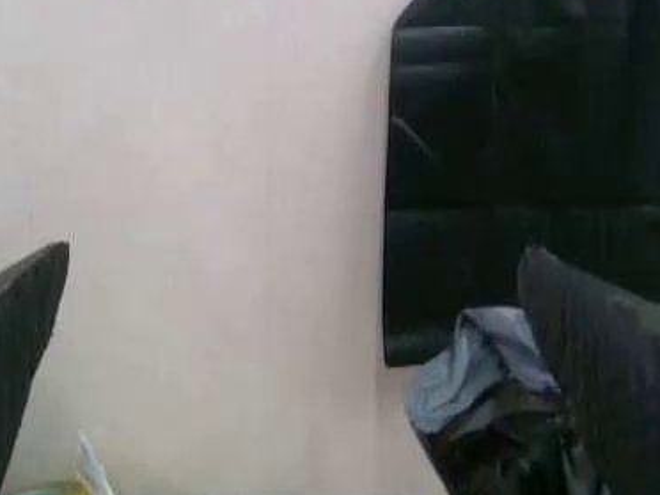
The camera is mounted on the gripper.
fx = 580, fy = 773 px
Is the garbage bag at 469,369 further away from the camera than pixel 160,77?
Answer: No.
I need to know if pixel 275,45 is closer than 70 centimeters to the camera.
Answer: Yes.
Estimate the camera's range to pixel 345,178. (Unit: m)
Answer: 0.560 meters.
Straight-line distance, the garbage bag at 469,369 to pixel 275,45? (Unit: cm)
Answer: 27.1 centimeters.
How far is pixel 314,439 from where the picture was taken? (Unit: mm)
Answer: 627 millimeters.
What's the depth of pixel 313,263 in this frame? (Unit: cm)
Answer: 57.8 centimeters.
